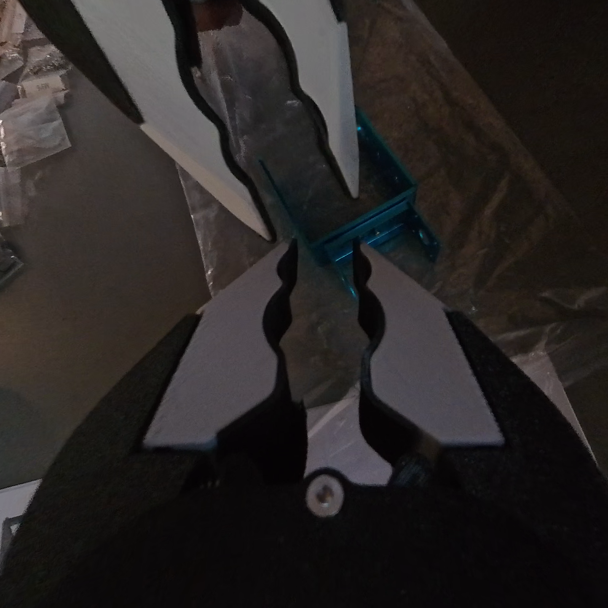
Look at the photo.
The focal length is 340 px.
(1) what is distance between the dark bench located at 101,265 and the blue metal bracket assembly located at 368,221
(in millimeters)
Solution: 153 millimeters
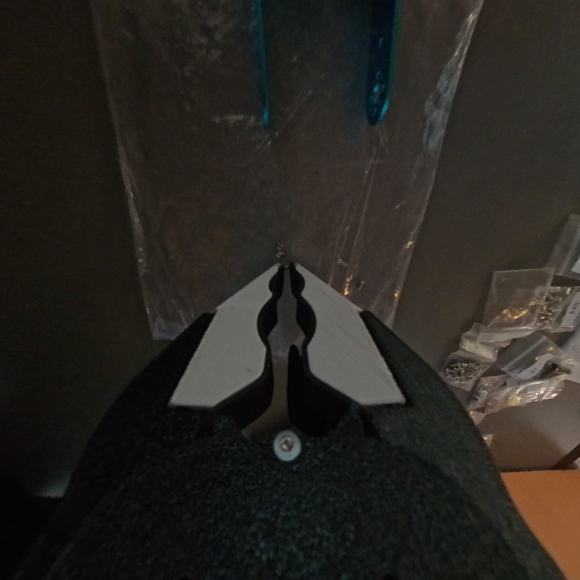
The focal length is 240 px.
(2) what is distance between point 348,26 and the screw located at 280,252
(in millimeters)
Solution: 115 millimeters
